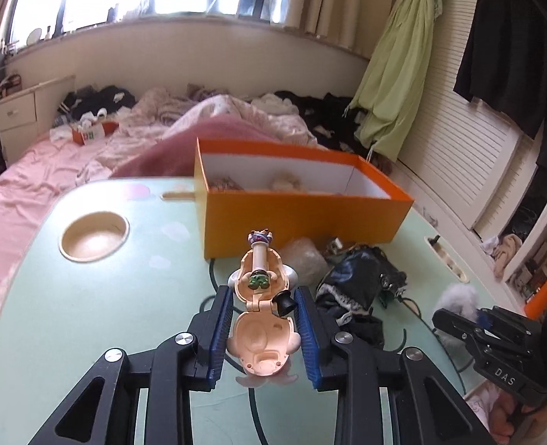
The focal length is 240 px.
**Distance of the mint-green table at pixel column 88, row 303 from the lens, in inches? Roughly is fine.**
Around 5 inches

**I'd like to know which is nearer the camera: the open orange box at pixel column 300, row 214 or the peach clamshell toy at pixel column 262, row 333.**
The peach clamshell toy

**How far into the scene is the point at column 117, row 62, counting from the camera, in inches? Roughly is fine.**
Around 35 inches

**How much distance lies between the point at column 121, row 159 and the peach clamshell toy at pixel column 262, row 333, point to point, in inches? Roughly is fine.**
Around 28 inches

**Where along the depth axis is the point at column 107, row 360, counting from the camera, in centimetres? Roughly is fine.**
Around 6 centimetres

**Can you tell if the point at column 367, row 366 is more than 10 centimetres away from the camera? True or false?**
False

